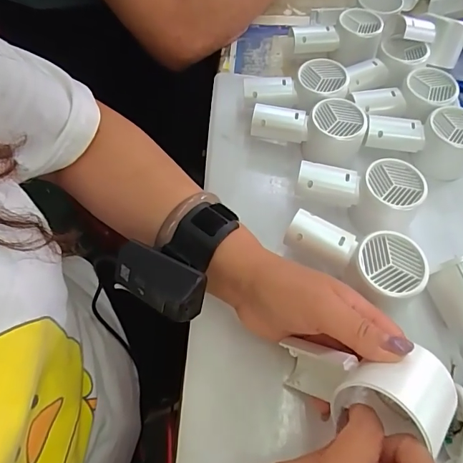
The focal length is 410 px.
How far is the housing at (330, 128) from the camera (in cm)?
42.1
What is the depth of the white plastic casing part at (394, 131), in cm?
42.5
